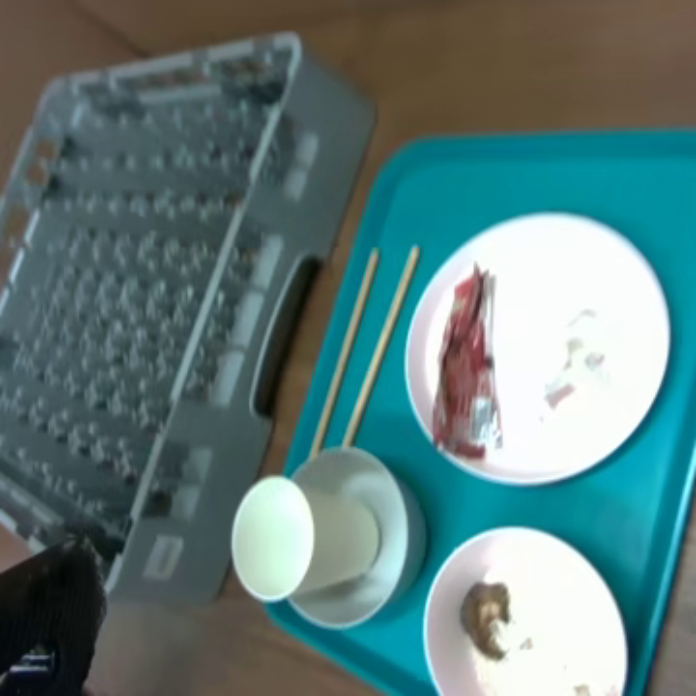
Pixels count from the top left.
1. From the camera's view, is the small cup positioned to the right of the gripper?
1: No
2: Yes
1
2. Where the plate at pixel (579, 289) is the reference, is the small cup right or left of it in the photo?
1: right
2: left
2
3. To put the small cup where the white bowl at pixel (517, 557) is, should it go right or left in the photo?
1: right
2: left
1
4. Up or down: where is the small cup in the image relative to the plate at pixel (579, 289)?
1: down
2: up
1
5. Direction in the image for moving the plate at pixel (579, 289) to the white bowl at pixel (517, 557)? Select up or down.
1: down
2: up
1
